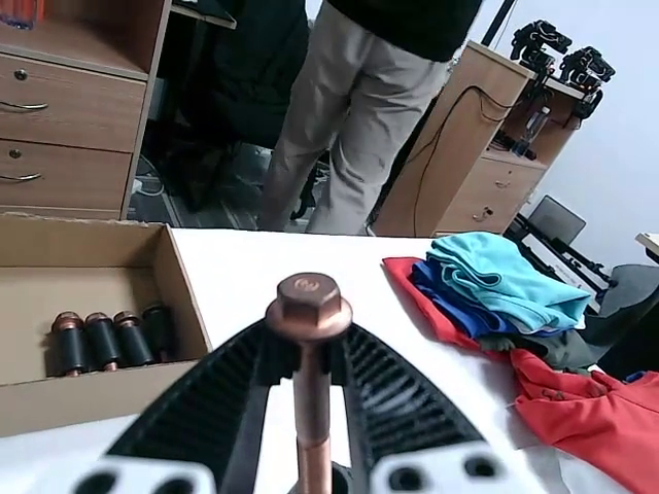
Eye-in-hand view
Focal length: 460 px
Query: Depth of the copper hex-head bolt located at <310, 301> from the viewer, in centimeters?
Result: I'd say 12.0 cm.
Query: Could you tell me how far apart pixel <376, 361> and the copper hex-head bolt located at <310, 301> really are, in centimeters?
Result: The distance is about 2.3 cm.
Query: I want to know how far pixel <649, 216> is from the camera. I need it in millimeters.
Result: Roughly 2294 mm.
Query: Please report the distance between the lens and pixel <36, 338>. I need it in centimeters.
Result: Close to 33.5 cm.
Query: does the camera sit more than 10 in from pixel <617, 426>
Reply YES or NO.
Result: YES
